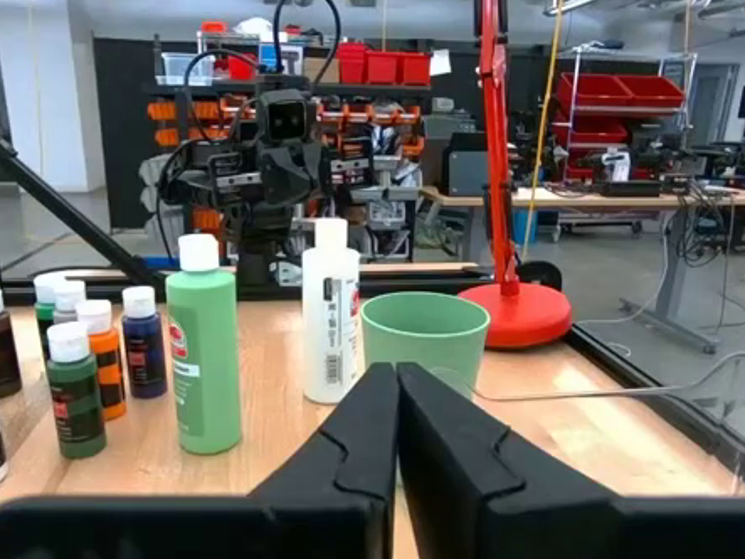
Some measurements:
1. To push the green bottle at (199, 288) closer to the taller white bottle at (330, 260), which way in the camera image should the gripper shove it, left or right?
Right
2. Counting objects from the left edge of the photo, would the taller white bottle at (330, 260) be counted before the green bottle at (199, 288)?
No
